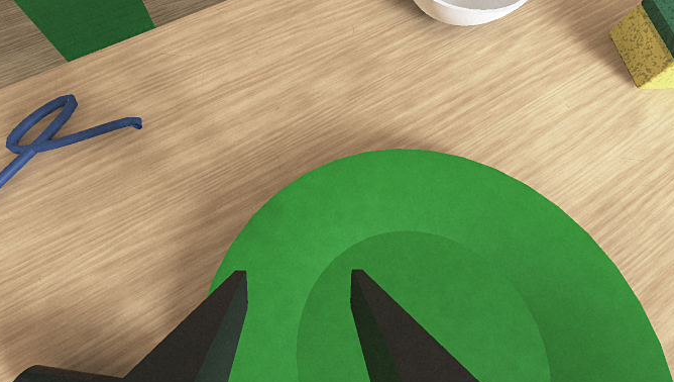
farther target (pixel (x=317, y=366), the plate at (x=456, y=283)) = the plate at (x=456, y=283)
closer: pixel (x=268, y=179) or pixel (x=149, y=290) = pixel (x=149, y=290)
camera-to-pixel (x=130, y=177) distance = 17.3 cm
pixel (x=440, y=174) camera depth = 18.3 cm
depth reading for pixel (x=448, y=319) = 15.9 cm
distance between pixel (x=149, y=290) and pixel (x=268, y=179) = 9.1 cm
